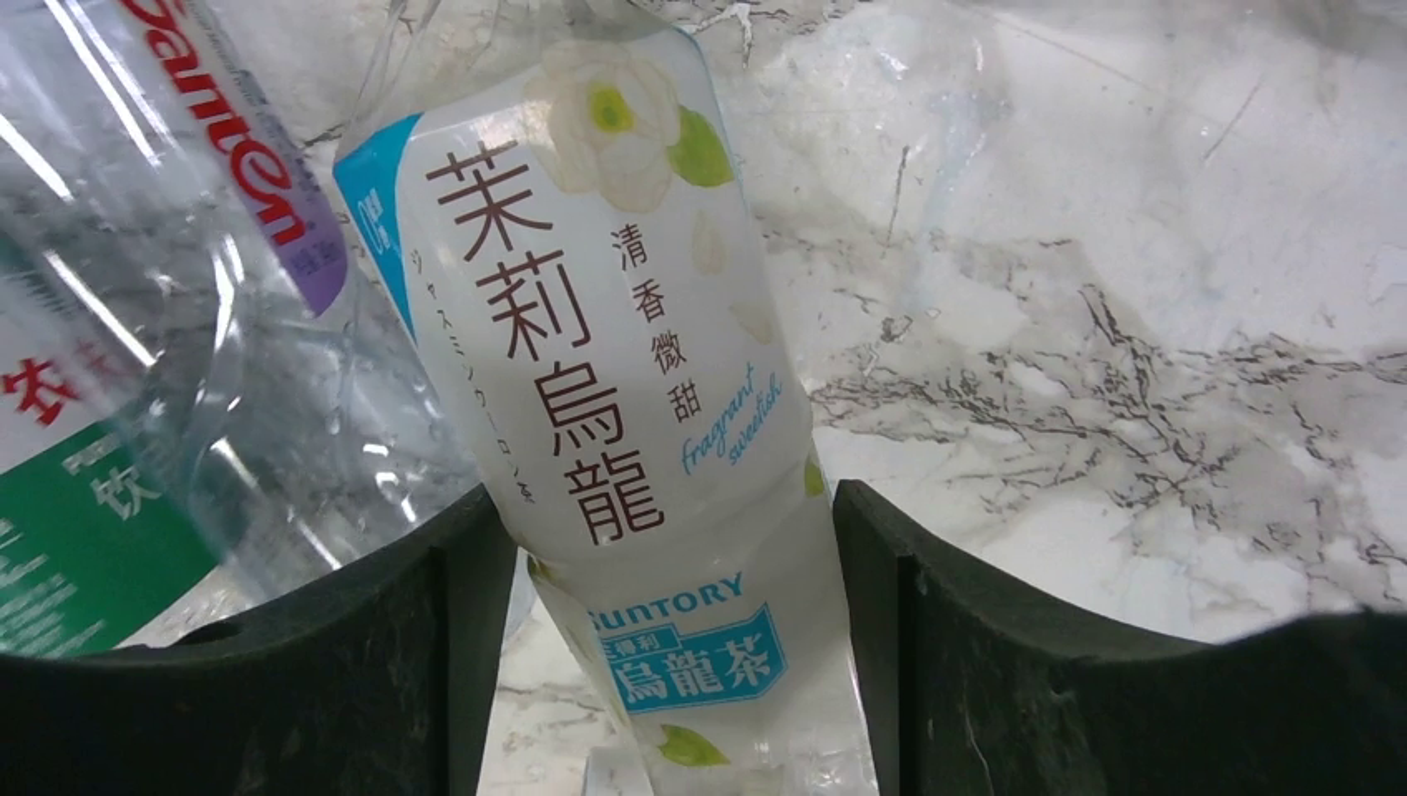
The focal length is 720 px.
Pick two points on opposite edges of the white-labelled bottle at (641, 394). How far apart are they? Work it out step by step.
True size ≈ 5.2 cm
Opposite edges: (472, 446), (785, 351)
Size in the image = √((785 - 472)² + (446 - 351)²) = 327 px
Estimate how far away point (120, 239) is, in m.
0.161
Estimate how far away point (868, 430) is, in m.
0.198
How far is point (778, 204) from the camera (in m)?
0.172
